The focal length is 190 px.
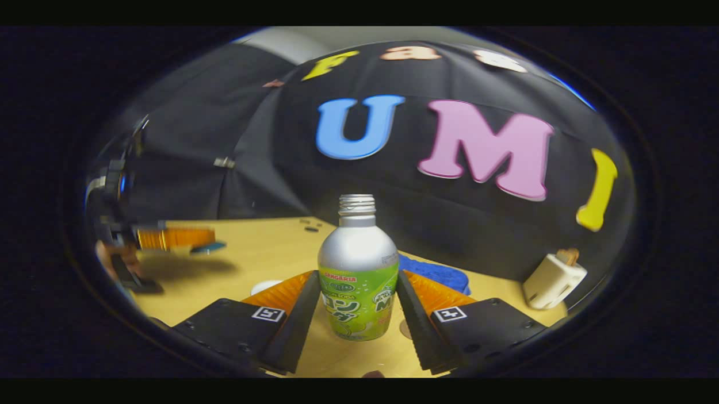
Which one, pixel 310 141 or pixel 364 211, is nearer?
pixel 364 211

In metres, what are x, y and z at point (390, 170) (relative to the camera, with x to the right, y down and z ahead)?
(0.093, -0.106, 0.542)

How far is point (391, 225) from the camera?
1.860ft

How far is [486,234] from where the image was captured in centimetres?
41.6

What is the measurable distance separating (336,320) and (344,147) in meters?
0.56

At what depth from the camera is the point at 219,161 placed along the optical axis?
58.6 centimetres

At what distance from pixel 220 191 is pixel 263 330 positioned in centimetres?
83.8

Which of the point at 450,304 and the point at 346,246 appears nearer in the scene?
the point at 450,304

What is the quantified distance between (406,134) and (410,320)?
0.52 meters

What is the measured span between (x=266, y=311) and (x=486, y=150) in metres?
0.55

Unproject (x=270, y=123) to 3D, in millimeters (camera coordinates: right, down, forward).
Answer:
(-335, -338, 581)

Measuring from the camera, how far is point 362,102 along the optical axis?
0.54 metres

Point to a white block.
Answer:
(553, 280)

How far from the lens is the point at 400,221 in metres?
0.55

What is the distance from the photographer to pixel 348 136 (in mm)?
580

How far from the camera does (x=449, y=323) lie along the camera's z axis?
0.06 metres

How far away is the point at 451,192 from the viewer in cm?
45.7

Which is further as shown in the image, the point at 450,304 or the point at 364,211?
the point at 364,211
